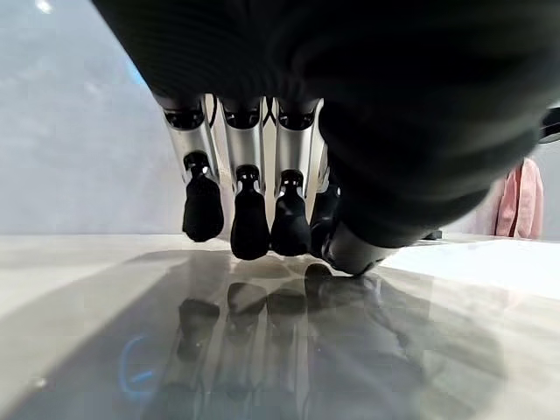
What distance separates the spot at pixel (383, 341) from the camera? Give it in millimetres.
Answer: About 72 millimetres.
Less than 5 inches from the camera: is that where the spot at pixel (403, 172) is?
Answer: Yes.
